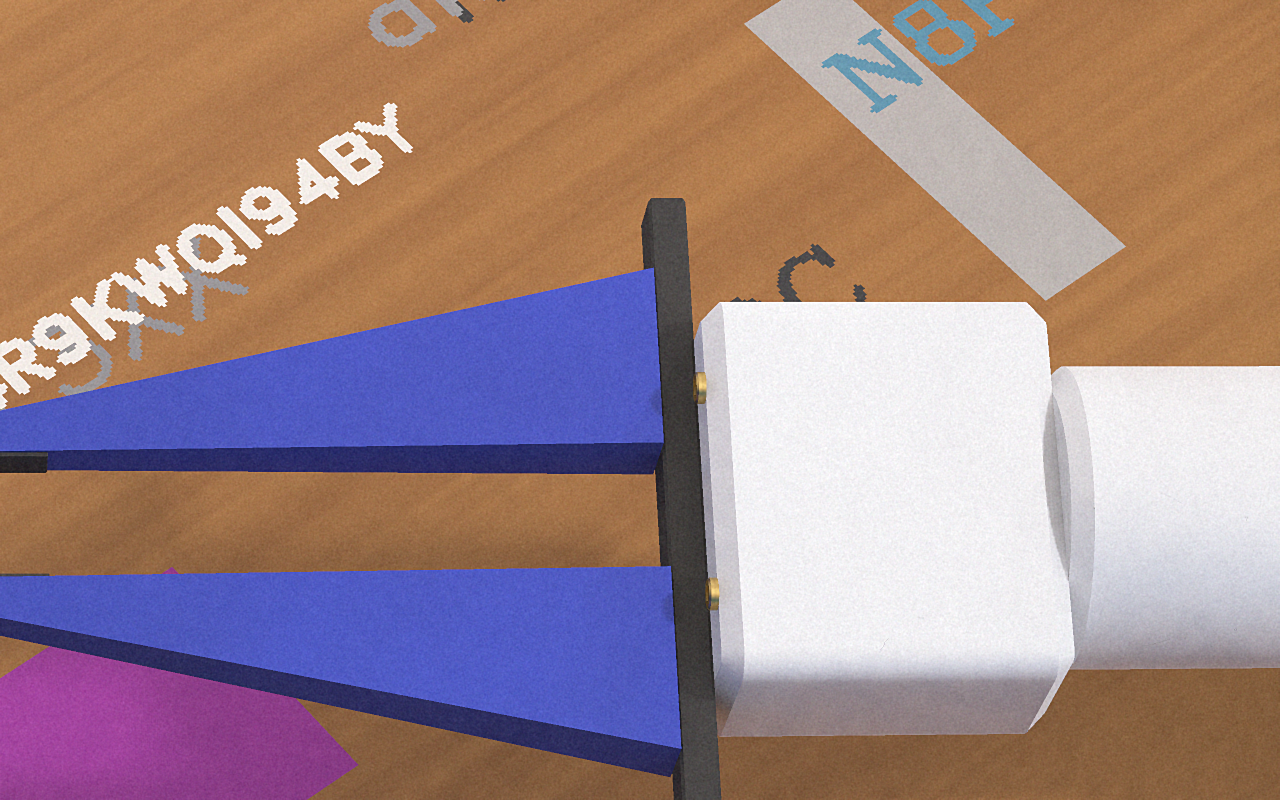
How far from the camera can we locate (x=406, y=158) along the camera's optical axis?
101.5 cm

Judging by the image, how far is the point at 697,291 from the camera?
0.997m

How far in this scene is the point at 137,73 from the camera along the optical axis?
102.7cm

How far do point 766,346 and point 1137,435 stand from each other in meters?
0.059

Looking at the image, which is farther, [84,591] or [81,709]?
[81,709]

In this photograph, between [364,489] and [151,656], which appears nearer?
[151,656]

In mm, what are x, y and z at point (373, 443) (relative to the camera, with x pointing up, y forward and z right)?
(-7, 864, -41)

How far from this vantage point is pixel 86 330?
99.2cm

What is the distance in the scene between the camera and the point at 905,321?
87.1 cm

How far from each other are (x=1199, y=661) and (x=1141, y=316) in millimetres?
132

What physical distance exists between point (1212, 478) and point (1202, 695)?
0.095m

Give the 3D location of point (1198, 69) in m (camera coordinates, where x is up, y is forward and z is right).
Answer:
(0.061, 1.028, 0.102)

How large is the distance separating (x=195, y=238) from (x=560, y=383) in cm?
15.1

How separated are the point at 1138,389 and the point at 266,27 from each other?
0.757 feet

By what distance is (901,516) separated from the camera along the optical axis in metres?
0.858

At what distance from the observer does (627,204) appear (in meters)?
1.009

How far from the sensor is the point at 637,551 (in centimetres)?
96.4

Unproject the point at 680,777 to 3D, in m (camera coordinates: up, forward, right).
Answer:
(-0.057, 0.851, 0.006)

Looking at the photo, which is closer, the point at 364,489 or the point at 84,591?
the point at 84,591

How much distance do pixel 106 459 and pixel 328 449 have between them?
3.4cm

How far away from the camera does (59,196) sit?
1.010 meters
